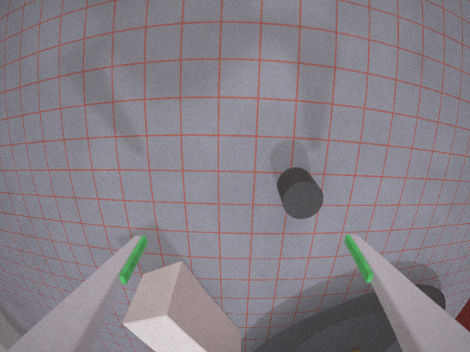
Operator: Would you say the end effector should go up or down, in its camera view, to point directly at the spot at pixel [126, 62]?
Robot: Up
Operator: In this wrist-cam shot, is the cap on the left or the right side of the fingers?
Robot: Right
Operator: Give the along-axis distance from the fingertip plane to the cap.
Robot: 23 millimeters
Operator: Give the distance from the end effector fingertips to the block.
Robot: 73 millimeters
Operator: Where does the plate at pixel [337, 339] sit relative to the end effector, in its frame, along all three axes?
Robot: Right: 94 millimeters, down: 163 millimeters, forward: 40 millimeters
Operator: Tell me whether the spot at pixel [467, 194] is left or right of the end effector.
Robot: Right
Operator: Check whether the spot at pixel [13, 118] sits less than 130 millimeters away from the jaw tips. Yes or no?
Robot: No
Operator: Compute the depth of the spot at pixel [467, 194] in camera coordinates.
Robot: 154 millimeters
